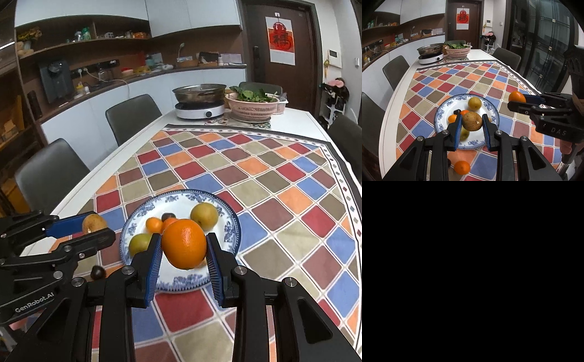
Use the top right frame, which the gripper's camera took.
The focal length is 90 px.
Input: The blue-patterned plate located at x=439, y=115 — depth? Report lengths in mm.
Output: approximately 271 mm
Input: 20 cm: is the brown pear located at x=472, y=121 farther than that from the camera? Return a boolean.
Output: false
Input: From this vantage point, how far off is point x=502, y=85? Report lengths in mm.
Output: approximately 444 mm
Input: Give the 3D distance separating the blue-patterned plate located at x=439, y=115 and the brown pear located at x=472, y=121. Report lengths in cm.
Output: approximately 20.3 cm
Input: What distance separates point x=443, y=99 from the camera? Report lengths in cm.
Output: approximately 34.4 cm
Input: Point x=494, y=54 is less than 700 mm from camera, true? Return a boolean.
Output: false
